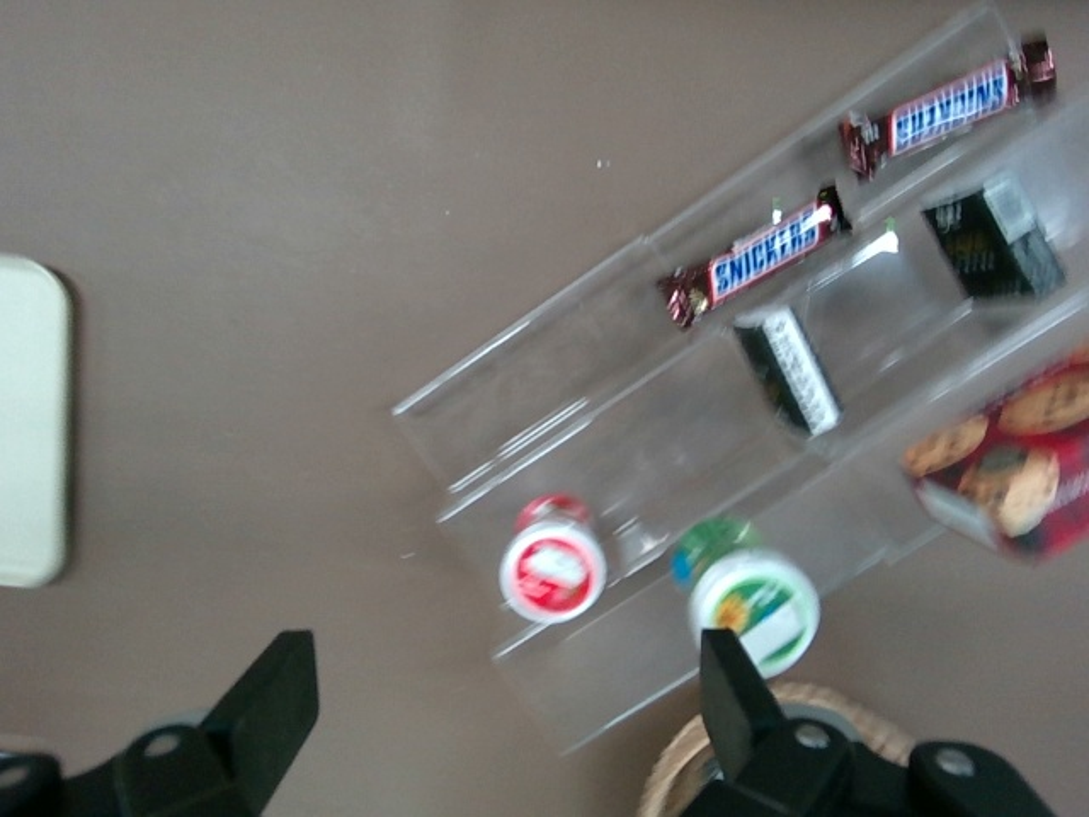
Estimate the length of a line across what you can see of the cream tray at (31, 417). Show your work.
True span ≈ 26.5 cm
Opposite edges: (38, 262), (38, 586)
Apparent span = 586 − 262 = 324 px
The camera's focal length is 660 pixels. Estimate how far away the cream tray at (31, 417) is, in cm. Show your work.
Distance = focal length × true span ÷ apparent span = 660 × 26.5 ÷ 324 = 54.0 cm
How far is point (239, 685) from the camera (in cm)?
11.4
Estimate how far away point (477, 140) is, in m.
0.501
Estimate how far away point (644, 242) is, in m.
0.508
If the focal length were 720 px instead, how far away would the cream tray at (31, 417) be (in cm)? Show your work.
Distance = focal length × true span ÷ apparent span = 720 × 26.5 ÷ 324 = 58.9 cm
